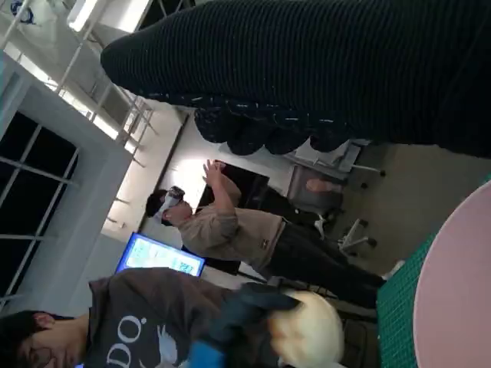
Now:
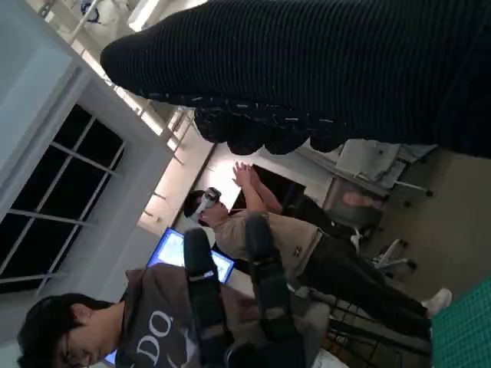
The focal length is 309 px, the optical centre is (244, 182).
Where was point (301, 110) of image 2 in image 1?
on the gripper
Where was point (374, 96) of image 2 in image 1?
on the gripper
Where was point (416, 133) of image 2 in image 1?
on the gripper
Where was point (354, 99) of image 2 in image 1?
on the gripper
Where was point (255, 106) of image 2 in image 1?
on the gripper
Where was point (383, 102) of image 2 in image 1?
on the gripper
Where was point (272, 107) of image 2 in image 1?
on the gripper
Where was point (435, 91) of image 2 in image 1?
on the gripper
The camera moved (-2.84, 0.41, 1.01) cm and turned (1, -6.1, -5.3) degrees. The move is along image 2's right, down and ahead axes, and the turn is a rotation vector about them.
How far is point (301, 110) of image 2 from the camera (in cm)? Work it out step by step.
In image 1: it moves with the camera, so can't triangulate
Depth ~ 9.0 cm
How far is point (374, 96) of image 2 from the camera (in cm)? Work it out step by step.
In image 1: it moves with the camera, so can't triangulate
Depth ~ 7.9 cm
